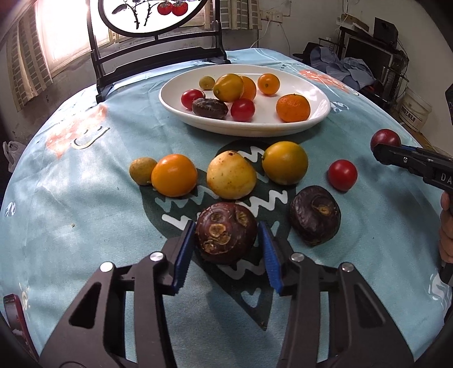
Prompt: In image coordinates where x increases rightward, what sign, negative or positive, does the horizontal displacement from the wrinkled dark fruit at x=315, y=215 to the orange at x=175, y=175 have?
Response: negative

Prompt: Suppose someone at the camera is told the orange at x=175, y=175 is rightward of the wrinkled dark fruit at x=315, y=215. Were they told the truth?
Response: no

